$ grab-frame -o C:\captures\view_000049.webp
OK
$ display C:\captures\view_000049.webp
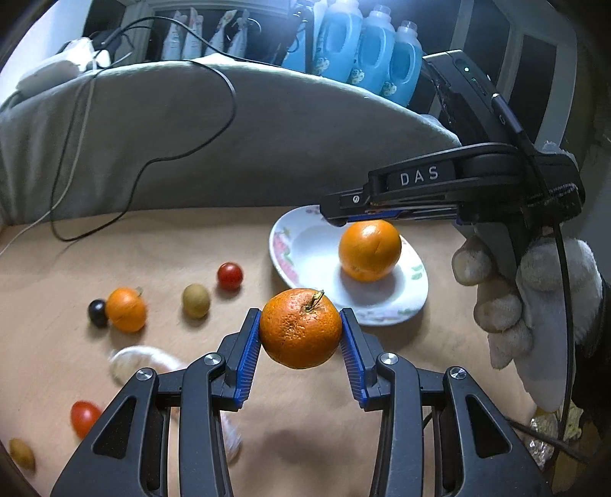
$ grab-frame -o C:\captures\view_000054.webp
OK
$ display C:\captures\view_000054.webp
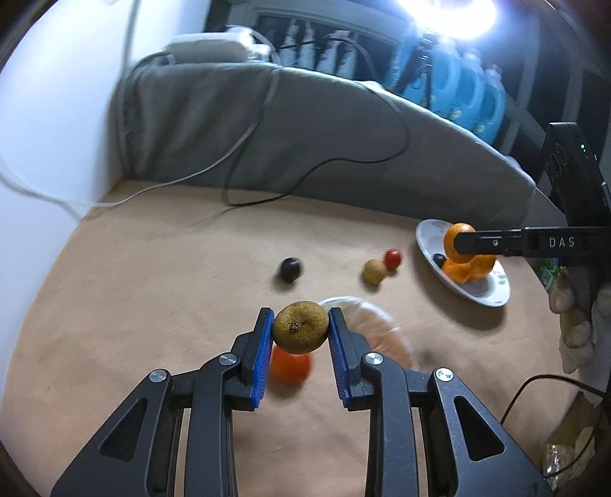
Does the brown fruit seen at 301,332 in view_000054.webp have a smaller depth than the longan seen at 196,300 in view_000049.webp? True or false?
true

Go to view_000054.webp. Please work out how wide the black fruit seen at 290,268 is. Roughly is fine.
3cm

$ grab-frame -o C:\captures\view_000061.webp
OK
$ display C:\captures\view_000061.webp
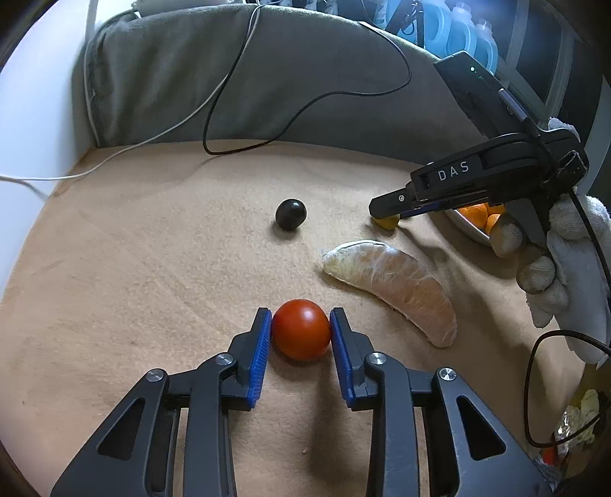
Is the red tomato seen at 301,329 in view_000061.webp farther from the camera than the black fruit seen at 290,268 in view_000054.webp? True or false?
false

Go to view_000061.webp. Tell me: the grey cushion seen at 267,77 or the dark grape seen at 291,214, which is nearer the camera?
the dark grape

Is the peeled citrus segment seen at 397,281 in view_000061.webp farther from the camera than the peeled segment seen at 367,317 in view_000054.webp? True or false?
false

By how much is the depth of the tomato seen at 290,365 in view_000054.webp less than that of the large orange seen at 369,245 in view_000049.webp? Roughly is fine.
7cm

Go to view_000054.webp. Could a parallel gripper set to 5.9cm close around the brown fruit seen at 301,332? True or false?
true

